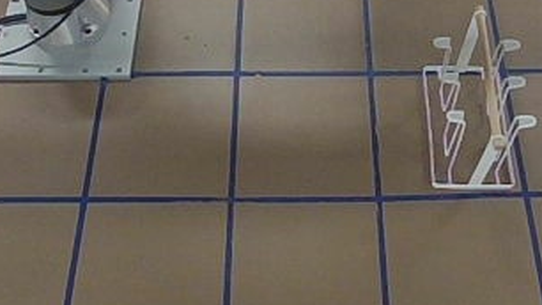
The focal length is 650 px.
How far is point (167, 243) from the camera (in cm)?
102.8
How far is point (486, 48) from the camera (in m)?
0.992
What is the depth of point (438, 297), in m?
0.982
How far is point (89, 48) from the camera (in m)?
1.191
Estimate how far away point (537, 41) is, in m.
1.212
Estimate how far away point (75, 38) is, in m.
1.172
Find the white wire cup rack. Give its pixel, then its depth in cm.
(472, 139), 111.5 cm
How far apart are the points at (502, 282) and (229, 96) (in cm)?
54.4
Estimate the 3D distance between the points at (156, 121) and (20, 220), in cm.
26.9
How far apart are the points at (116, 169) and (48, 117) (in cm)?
16.6
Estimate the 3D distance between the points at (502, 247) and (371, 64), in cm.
38.7
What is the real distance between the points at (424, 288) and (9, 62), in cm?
81.6
